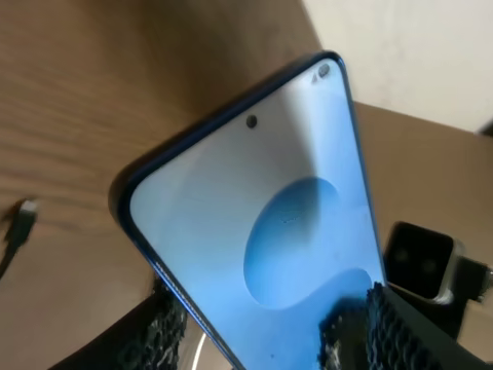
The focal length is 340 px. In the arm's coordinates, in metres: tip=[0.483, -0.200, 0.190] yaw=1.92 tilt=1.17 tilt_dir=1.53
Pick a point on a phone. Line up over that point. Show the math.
Phone: pixel (240, 207)
Where the gripper would land: (251, 292)
Gap right in the picture: about 0.010 m (measured in the arm's xy plane; from this camera angle, the point appears left of the landing spot)
Gap up in the picture: about 0.025 m
Picture right, in the arm's axes = (cos(yaw), sin(yaw)) = (cos(1.92), sin(1.92)) = (-0.342, 0.940)
Picture up, in the arm's axes = (-sin(yaw), cos(yaw)) = (-0.940, -0.342)
Move = gap right * picture right + gap up * picture up = 0.010 * (-0.342, 0.940) + 0.025 * (-0.940, -0.342) = (-0.027, 0.001) m
Target = tip + move = (0.483, -0.200) + (-0.027, 0.001) = (0.456, -0.199) m
Distance to move = sqrt((-0.027)^2 + 0.001^2) = 0.027 m
Already lined up (within 0.02 m)? 0.027 >= 0.02, so no
